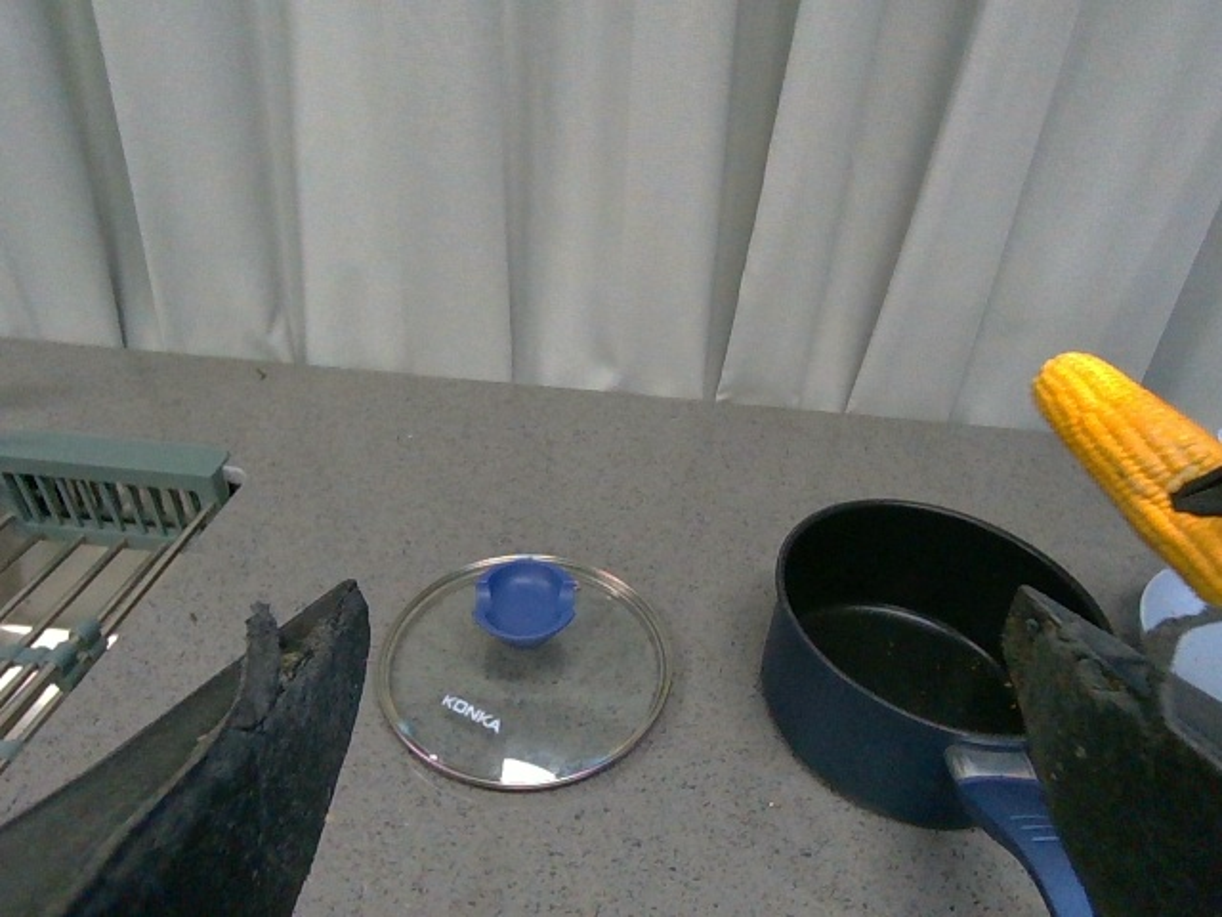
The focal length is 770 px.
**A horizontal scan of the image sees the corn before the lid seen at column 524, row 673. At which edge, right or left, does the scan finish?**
Left

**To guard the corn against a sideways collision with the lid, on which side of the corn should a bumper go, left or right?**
Left

